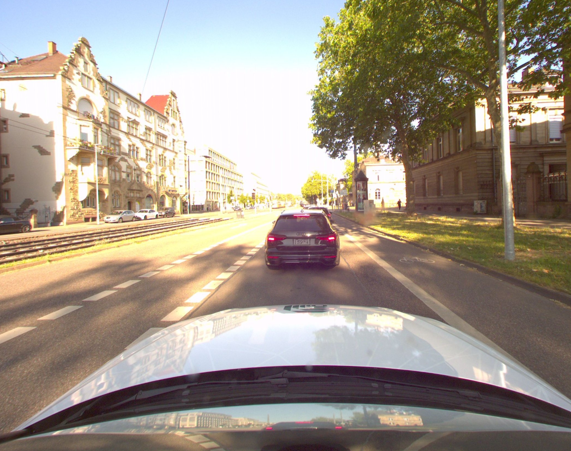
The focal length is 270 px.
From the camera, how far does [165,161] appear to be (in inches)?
1991

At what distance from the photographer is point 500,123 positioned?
571 cm

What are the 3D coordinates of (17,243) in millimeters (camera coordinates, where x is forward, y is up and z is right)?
(13823, -811, -12834)

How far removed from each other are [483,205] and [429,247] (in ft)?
51.5

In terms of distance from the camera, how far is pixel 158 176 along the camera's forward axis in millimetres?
48625

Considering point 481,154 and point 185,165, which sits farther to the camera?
point 185,165

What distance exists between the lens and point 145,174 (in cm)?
4457

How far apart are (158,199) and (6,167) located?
1990 cm

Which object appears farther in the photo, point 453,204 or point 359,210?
point 359,210

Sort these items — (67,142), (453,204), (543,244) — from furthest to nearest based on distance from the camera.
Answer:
(67,142)
(453,204)
(543,244)

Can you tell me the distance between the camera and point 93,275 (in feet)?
20.8

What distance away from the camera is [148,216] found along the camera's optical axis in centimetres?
3824

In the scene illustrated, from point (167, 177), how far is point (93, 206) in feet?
60.3

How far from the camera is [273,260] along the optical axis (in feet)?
20.0

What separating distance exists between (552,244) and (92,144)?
132ft

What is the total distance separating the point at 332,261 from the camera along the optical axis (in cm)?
601

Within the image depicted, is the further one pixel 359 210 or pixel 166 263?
pixel 359 210

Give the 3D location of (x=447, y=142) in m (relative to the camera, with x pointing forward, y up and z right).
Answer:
(24.57, 8.01, 15.95)

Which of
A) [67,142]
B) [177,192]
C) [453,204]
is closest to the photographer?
[453,204]

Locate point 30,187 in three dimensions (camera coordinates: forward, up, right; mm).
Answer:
(30239, 4112, -27314)

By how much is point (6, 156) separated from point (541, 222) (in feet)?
153

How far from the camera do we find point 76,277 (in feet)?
20.4

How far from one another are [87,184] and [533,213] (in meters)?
41.3
